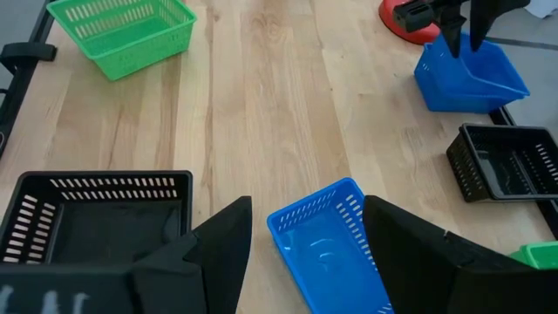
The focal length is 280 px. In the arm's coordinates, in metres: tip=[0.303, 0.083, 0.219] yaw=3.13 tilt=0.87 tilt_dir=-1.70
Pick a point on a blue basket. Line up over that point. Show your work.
Blue basket: at (472, 83)
Spot straight below the gripper: (263, 274)
Offset right in the picture ≈ 0.296 m
Offset up in the picture ≈ 0.260 m
Picture right, in the arm's axes = (cos(yaw), sin(yaw)) = (cos(3.13), sin(3.13)) = (-1.000, 0.012)
Picture up, in the arm's axes = (-sin(yaw), cos(yaw)) = (-0.012, -1.000)
Move = offset right × picture right + offset up × picture up = 0.296 × (-1.000, 0.012) + 0.260 × (-0.012, -1.000) = (-0.299, -0.256) m
New position = tip + move = (0.303, 0.083) + (-0.299, -0.256) = (0.004, -0.173) m
Distance to move = √((-0.299)² + (-0.256)²) = 0.394 m
Lined up to begin with (within 0.02 m)? 0.394 ≥ 0.02, so no
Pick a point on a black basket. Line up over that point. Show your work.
Black basket: at (91, 216)
Spot straight below the gripper: (263, 274)
Offset right in the picture ≈ -0.188 m
Offset up in the picture ≈ 0.053 m
Picture right, in the arm's axes = (cos(yaw), sin(yaw)) = (cos(3.13), sin(3.13)) = (-1.000, 0.012)
Picture up, in the arm's axes = (-sin(yaw), cos(yaw)) = (-0.012, -1.000)
Move = offset right × picture right + offset up × picture up = -0.188 × (-1.000, 0.012) + 0.053 × (-0.012, -1.000) = (0.187, -0.055) m
New position = tip + move = (0.303, 0.083) + (0.187, -0.055) = (0.490, 0.028) m
Distance to move = √(0.187² + (-0.055)²) = 0.195 m
Lined up to begin with (within 0.02 m)? 0.195 ≥ 0.02, so no
